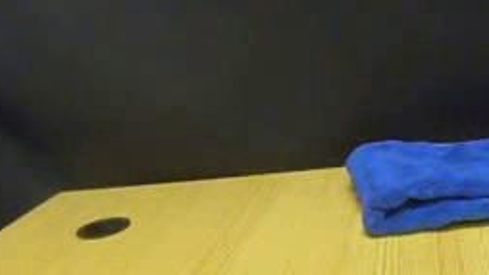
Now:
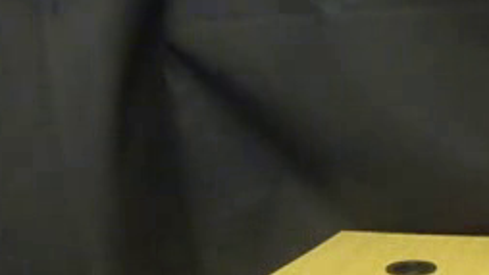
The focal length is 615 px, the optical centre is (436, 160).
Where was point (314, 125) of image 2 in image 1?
[13, 84]
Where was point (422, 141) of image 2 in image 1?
[114, 86]
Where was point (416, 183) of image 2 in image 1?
[117, 133]
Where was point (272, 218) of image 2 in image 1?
out of view
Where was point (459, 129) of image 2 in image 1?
[147, 68]
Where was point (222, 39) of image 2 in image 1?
out of view
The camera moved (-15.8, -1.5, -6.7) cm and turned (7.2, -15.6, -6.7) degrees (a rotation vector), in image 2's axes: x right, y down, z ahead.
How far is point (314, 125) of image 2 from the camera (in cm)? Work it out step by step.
Same point in image 1: (13, 84)
Lens distortion: too large to triangulate
Depth: about 82.7 cm
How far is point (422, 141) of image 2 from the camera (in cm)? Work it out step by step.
Same point in image 1: (114, 86)
Lens distortion: too large to triangulate
Depth: about 78.6 cm
